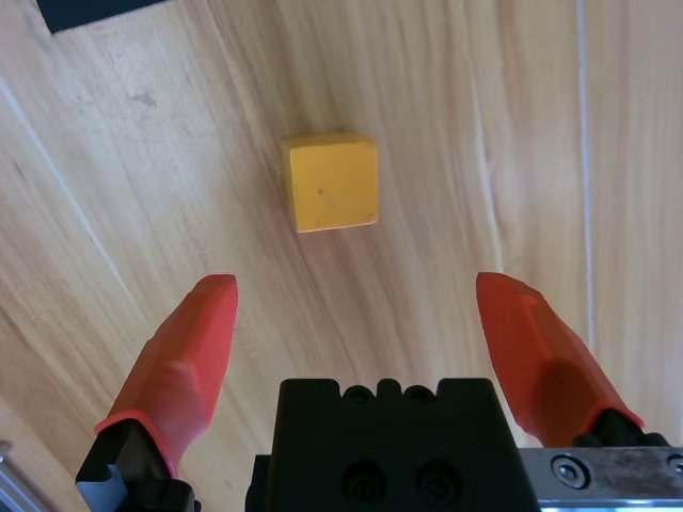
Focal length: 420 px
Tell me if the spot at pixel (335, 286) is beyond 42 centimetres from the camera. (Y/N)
N
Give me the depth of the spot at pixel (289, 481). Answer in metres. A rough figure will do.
0.06 metres
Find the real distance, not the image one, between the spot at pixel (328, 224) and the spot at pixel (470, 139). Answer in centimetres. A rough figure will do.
11 centimetres
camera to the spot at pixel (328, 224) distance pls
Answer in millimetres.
198 millimetres
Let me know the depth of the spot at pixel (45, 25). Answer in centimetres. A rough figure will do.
18 centimetres
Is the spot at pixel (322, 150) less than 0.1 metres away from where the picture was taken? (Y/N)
N
